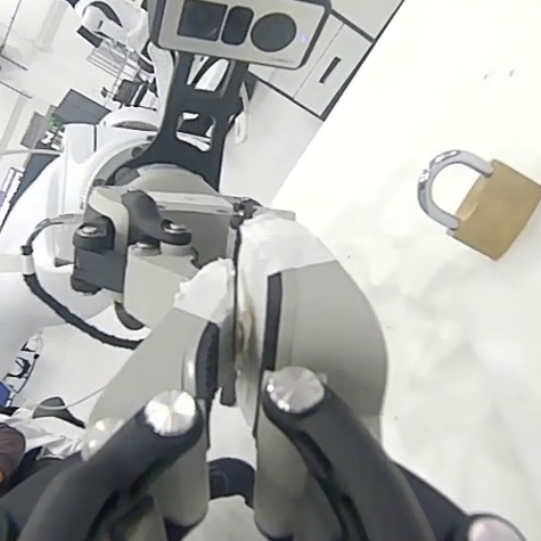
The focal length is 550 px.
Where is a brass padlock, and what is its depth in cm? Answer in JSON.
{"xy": [494, 212], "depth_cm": 27.2}
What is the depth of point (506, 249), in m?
0.276
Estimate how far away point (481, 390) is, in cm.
25.5
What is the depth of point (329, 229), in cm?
45.6
